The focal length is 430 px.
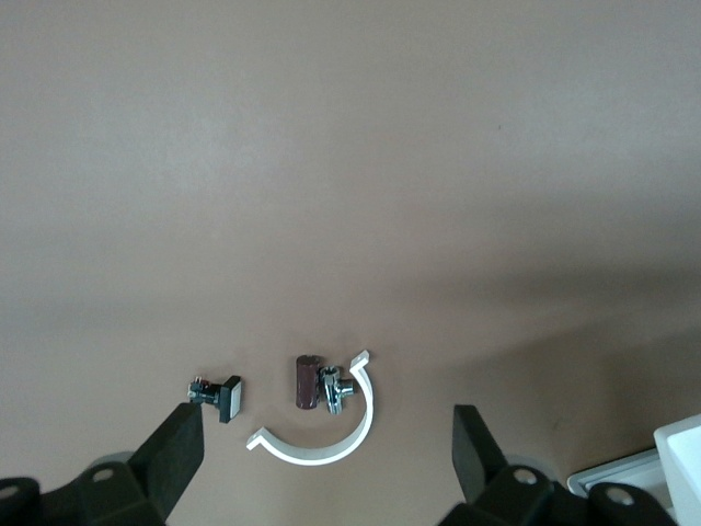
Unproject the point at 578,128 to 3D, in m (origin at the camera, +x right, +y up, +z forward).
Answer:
(0.253, 0.156, 0.473)

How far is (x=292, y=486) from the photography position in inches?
22.75

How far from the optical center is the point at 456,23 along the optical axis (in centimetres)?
45.2

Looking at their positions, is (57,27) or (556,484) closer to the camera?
(556,484)

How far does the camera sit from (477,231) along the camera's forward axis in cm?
50.0

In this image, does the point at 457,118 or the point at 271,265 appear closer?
the point at 457,118

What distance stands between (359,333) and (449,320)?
11.2 cm

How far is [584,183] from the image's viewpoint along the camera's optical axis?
48.6 cm

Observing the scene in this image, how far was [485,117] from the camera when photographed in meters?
0.472

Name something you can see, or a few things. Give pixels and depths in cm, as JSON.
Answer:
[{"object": "metal fitting", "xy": [334, 388], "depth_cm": 52.8}, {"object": "small square-capped button", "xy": [225, 397], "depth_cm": 52.0}]

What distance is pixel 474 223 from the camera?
1.633 ft

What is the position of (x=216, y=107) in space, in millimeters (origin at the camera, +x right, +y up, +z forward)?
(-154, 179, 474)

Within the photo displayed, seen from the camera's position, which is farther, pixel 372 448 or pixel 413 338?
pixel 372 448

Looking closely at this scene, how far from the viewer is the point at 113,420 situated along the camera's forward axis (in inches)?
22.07

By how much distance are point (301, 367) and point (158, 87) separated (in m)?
0.361

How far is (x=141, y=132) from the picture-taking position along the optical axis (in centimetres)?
48.1

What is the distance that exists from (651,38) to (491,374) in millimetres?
416

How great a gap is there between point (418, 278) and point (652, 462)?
0.389 metres
